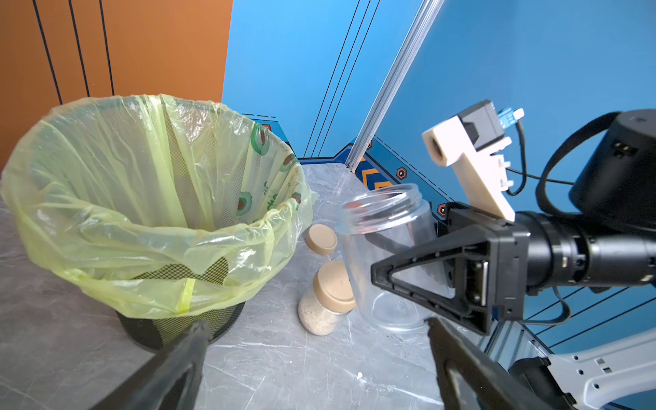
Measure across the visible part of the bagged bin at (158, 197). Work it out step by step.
True span ≈ 24.9 cm
Opposite edges: (95, 298), (213, 102)
Apparent span = sqrt((213 - 95)^2 + (298 - 102)^2) = 229 px
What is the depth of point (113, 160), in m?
0.243
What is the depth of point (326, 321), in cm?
38.4
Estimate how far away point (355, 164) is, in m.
1.034
